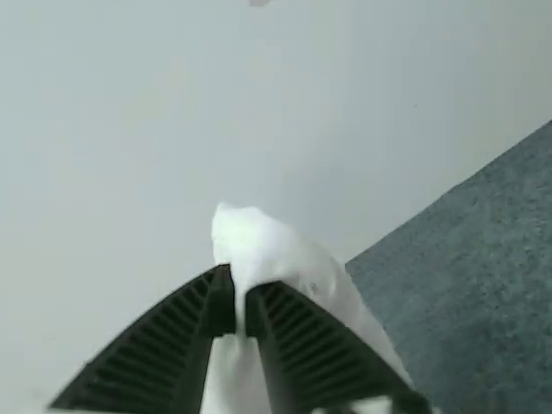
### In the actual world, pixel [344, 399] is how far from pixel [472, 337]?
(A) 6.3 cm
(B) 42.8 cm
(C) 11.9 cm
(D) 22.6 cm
B

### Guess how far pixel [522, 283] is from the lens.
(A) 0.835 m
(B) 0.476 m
B

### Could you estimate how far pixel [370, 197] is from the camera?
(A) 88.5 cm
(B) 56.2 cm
B

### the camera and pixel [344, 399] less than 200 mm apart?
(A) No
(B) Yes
B

